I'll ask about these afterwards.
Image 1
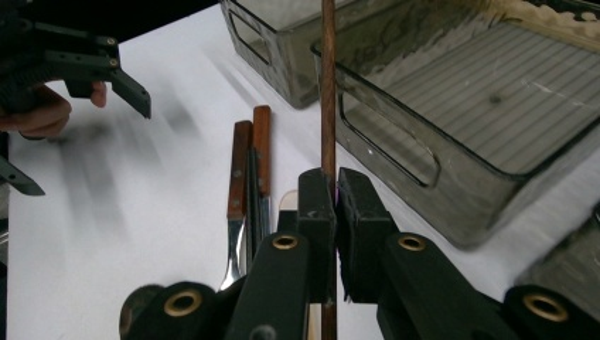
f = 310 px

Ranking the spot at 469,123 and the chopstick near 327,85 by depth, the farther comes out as the spot at 469,123.
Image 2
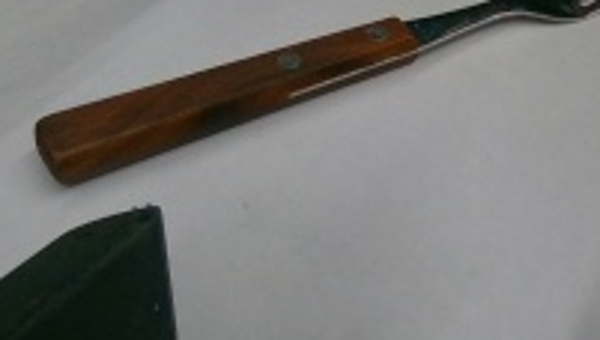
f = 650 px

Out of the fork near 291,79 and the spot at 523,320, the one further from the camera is the fork near 291,79.
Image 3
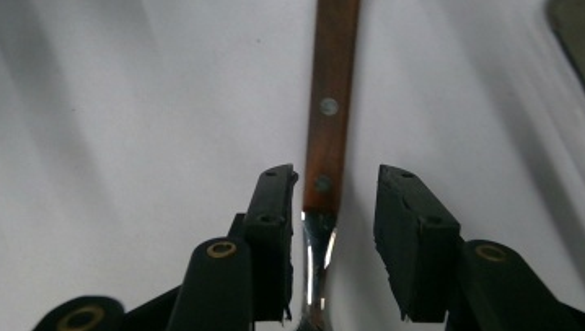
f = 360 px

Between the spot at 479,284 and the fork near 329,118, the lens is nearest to the spot at 479,284.
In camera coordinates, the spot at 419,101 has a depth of 12.8 centimeters.
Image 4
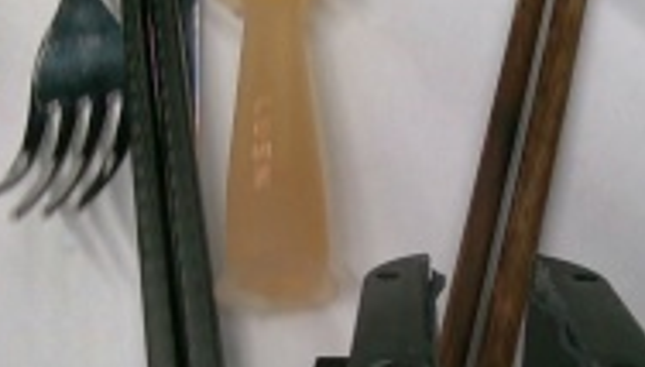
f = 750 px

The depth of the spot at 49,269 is 14.7 centimeters.
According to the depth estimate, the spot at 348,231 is 14.2 centimeters from the camera.
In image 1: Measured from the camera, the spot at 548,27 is 30.1 centimeters away.
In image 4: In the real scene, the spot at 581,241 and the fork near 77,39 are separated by 11.5 centimeters, point to point.
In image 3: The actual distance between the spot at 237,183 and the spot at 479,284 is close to 9.5 centimeters.
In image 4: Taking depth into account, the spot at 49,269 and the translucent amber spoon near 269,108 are 5.2 centimeters apart.
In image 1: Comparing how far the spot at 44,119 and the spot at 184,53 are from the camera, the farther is the spot at 184,53.
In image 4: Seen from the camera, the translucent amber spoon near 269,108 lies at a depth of 14.3 centimeters.
